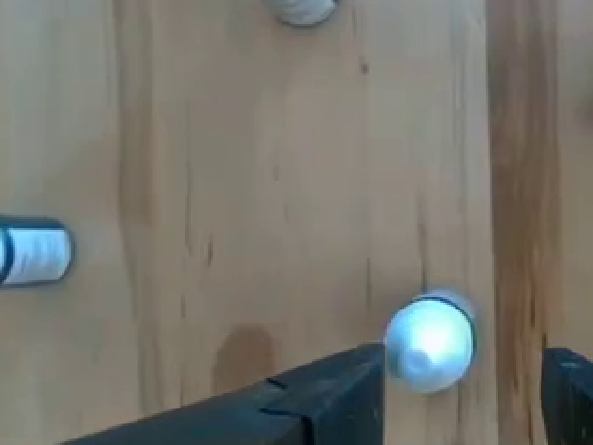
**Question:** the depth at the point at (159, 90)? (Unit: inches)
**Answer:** 6.9

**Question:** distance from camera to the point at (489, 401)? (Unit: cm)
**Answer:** 14.2

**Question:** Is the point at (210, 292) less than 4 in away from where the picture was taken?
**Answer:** Nope.

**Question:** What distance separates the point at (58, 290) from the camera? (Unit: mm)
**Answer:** 182

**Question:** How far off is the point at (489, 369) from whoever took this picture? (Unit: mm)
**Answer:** 142

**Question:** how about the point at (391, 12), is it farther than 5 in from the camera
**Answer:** Yep.

